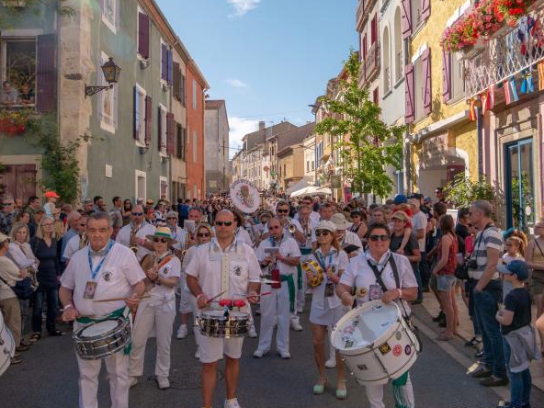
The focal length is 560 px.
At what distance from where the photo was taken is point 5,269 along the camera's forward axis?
7175 mm

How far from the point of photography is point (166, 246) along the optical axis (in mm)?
6270

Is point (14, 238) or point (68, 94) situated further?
point (68, 94)

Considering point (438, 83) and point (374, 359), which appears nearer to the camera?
point (374, 359)

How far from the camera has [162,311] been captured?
235 inches

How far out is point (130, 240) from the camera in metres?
8.60

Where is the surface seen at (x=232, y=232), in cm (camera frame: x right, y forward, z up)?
(-38, 525, -27)

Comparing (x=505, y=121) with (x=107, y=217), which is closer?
(x=107, y=217)

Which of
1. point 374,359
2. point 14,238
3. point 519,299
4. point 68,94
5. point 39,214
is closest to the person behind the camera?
point 374,359

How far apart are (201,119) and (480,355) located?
31985 mm

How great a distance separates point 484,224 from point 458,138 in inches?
365

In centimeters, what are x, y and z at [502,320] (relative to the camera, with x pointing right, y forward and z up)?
(205, 497, -104)

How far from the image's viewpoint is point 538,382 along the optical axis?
225 inches

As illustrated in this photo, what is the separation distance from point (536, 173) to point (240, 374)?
23.2ft

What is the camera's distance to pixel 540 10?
9.62m

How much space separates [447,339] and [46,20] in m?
13.4

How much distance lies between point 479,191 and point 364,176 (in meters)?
6.87

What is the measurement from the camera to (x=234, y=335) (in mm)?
4762

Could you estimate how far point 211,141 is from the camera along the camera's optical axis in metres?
58.2

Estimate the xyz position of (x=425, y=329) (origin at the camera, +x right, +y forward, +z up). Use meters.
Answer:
(2.31, 8.41, -1.89)

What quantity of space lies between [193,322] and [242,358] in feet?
7.40

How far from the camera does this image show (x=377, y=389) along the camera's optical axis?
449cm

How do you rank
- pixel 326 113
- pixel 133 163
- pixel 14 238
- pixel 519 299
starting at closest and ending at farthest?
pixel 519 299 < pixel 14 238 < pixel 133 163 < pixel 326 113
